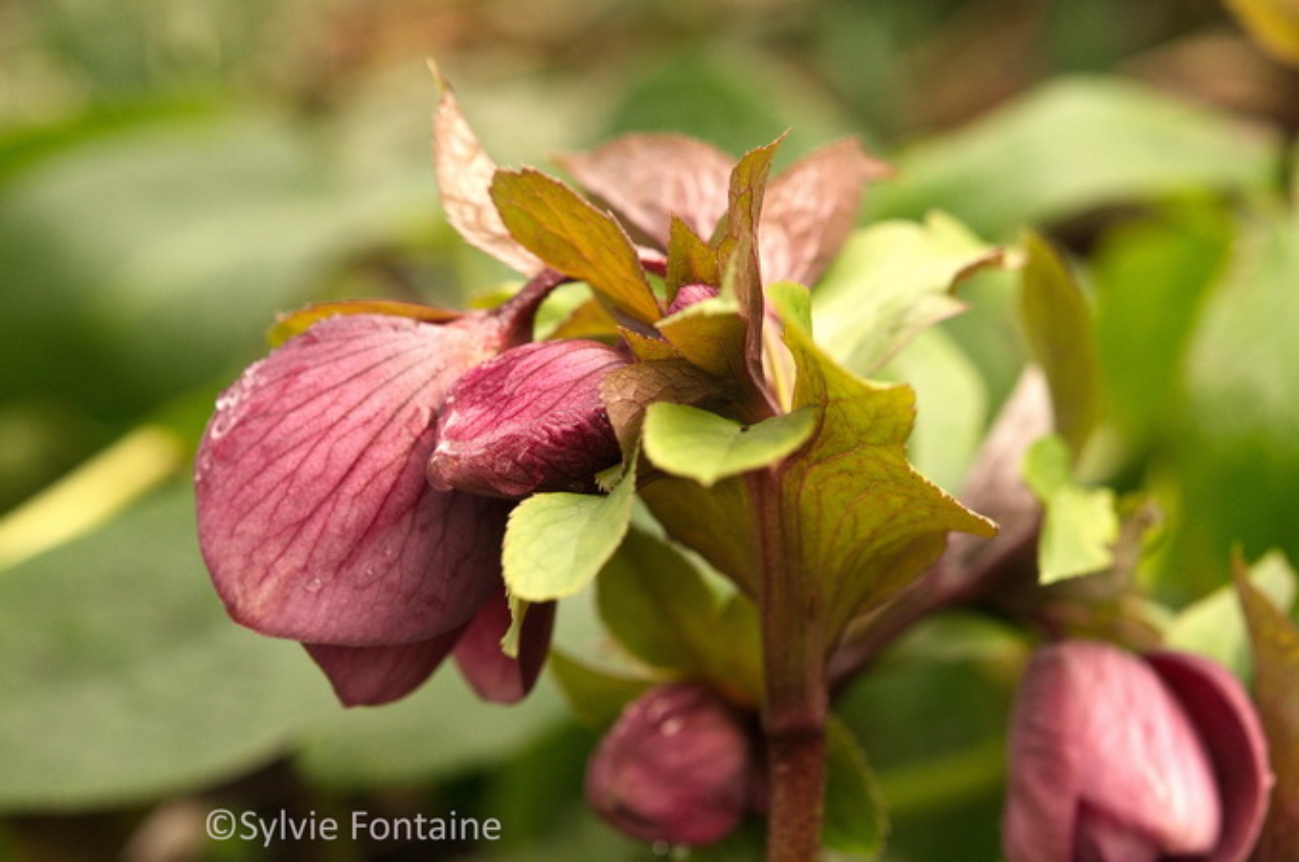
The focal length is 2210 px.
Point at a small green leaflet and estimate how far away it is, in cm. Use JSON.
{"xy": [719, 441], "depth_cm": 19.3}
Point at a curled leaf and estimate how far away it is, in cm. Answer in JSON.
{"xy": [472, 186], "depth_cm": 22.5}
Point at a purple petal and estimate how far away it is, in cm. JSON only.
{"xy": [345, 487], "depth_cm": 20.4}
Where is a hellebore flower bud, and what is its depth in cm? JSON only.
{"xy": [527, 422], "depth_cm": 19.7}
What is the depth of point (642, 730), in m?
0.238
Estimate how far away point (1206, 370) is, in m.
0.318
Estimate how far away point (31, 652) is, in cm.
29.8
